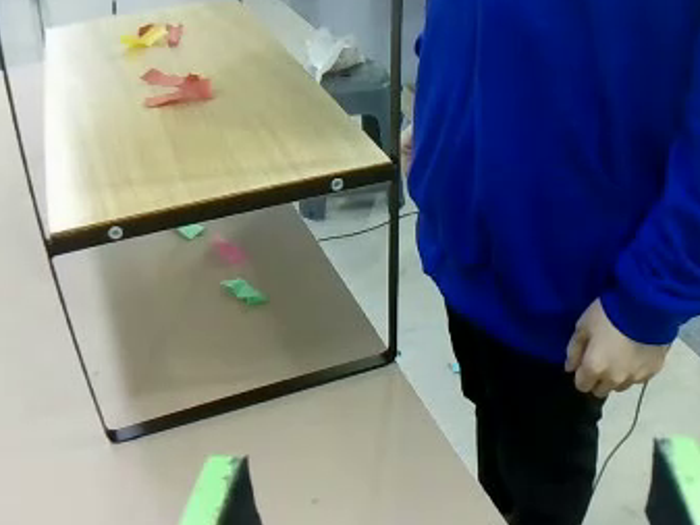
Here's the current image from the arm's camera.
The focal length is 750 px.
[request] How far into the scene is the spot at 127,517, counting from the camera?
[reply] Depth: 424 mm.
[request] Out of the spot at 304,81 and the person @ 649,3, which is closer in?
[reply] The person @ 649,3 is closer.
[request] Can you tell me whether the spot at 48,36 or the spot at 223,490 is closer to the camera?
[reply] The spot at 223,490.
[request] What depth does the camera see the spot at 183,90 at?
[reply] 534 mm.
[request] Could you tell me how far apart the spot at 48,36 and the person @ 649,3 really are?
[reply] Just about 539 mm.
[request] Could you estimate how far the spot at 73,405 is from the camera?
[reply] 501 mm.
